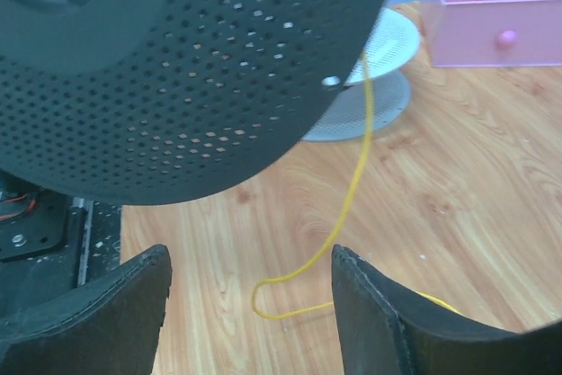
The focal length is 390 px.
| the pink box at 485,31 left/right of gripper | Right. |
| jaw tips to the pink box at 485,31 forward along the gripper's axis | 355mm. |
